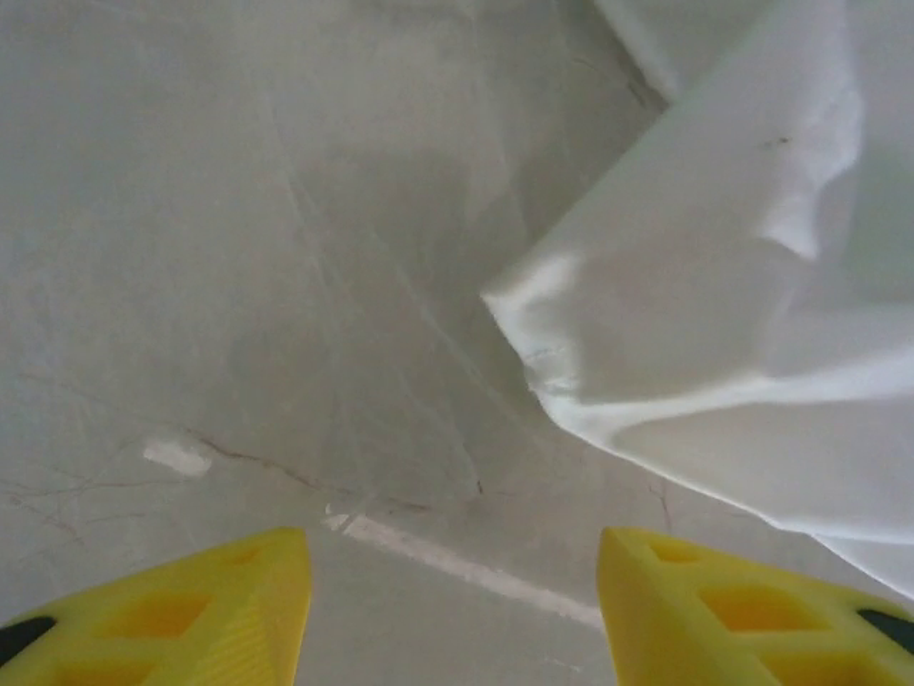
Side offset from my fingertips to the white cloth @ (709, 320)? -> 4.5 centimetres to the right
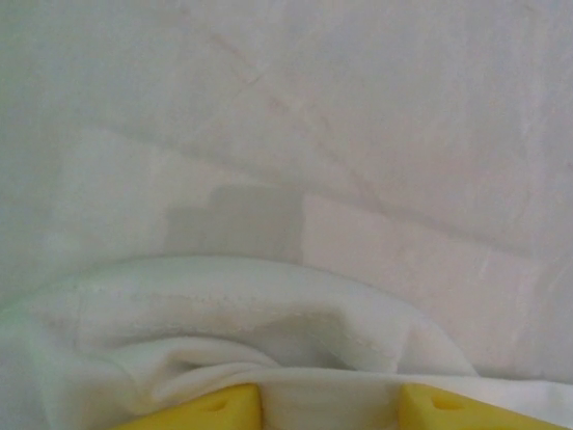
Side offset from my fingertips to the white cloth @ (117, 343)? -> 4.4 centimetres to the left
